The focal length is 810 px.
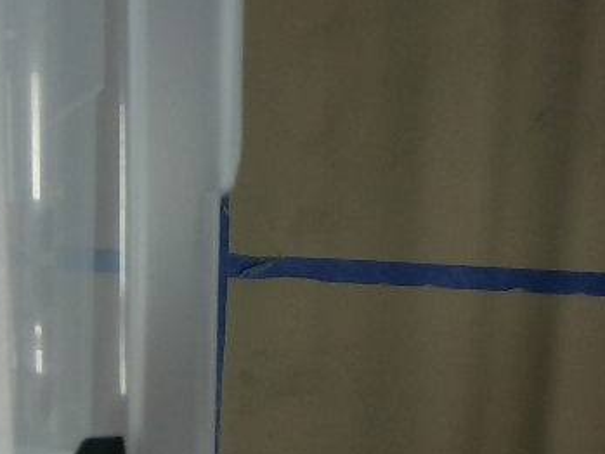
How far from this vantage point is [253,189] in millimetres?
318

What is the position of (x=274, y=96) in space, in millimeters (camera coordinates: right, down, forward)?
(-11, -51, 309)

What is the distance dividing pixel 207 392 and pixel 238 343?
25 mm

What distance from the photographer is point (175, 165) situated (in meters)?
0.32

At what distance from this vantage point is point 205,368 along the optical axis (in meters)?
0.34

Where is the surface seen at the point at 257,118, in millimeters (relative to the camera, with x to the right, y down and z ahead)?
(-18, -42, 311)

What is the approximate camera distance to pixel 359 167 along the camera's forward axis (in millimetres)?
316

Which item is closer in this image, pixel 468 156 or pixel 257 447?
pixel 468 156

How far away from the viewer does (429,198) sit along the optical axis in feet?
1.05

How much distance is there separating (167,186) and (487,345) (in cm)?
14.5

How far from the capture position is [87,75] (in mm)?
306

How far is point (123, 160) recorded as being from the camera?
315mm

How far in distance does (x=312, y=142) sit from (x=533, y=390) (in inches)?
5.45

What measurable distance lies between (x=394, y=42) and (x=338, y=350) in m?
0.13

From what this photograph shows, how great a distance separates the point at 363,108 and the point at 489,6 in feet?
0.20

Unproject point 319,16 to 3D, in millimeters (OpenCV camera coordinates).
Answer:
(7, -80, 300)

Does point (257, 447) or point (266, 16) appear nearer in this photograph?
point (266, 16)

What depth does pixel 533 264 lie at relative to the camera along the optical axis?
32.6 centimetres

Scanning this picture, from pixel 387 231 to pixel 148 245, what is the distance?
0.10 m

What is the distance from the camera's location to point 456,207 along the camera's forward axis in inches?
12.59

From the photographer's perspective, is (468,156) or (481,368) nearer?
(468,156)
